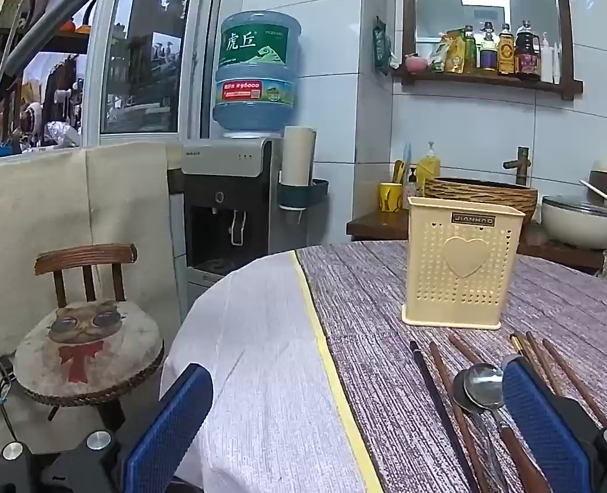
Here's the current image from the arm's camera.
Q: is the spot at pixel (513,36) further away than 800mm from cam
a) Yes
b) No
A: a
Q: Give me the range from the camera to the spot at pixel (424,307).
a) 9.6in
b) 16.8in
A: b
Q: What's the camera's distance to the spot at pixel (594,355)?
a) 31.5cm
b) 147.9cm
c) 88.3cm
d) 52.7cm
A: a
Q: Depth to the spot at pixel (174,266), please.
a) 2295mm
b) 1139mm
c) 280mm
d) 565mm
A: b
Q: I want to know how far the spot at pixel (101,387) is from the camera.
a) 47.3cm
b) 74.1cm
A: a
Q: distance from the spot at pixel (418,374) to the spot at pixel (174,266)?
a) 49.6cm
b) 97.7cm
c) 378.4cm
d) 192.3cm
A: b
